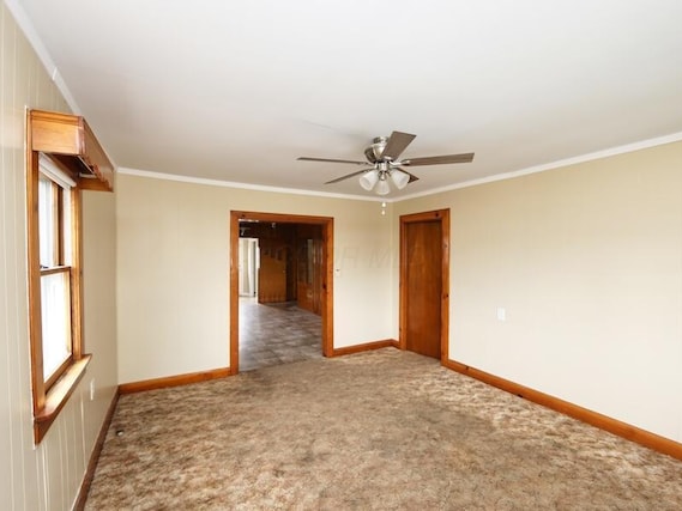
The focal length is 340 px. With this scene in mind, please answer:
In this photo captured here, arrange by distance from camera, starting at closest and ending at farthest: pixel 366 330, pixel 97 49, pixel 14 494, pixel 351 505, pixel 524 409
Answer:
1. pixel 14 494
2. pixel 97 49
3. pixel 351 505
4. pixel 524 409
5. pixel 366 330

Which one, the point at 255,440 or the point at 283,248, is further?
the point at 283,248

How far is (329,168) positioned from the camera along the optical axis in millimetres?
3464

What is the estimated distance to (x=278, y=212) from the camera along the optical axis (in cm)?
454

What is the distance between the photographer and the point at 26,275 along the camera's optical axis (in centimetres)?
131

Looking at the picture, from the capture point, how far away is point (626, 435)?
2.73 meters

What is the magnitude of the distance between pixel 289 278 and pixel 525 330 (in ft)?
25.5

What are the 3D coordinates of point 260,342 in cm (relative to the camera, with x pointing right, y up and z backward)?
(-136, -149, -580)

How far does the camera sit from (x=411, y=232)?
519cm

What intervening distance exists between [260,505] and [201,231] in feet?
9.66

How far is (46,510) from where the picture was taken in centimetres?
149

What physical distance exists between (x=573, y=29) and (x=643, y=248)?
2188 millimetres

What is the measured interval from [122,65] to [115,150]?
1.62m

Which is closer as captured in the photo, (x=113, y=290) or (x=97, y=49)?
(x=97, y=49)

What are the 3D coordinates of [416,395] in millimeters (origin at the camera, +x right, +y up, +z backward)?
(815, -1502, -3592)

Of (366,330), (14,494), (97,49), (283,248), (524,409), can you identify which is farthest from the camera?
(283,248)

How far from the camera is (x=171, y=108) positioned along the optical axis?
6.96ft

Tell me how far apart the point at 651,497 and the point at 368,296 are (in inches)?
145

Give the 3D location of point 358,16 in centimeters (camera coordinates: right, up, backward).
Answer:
(7, 91, -129)

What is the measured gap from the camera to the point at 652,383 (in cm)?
261

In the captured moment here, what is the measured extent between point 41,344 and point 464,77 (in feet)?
7.47

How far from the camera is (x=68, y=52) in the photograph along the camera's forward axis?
5.05 ft
